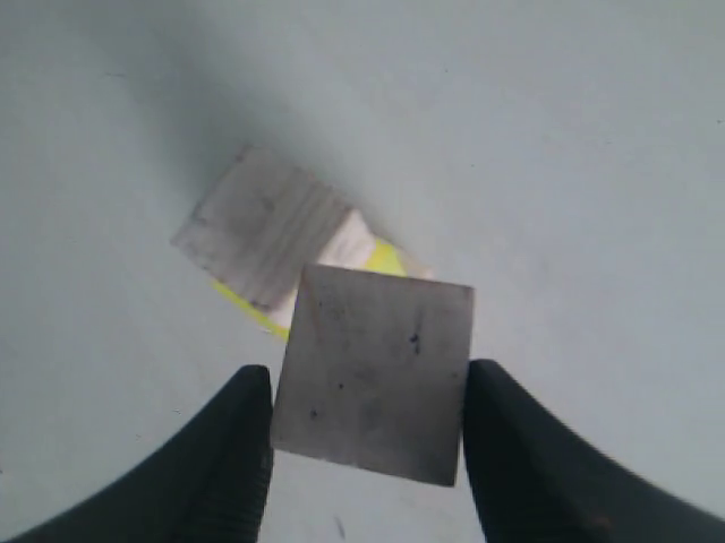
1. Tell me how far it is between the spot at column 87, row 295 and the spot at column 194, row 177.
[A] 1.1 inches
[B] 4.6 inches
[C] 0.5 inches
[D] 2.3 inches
B
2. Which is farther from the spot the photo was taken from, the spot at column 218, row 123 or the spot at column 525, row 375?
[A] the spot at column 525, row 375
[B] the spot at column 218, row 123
B
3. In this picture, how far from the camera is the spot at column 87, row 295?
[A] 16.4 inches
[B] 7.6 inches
A
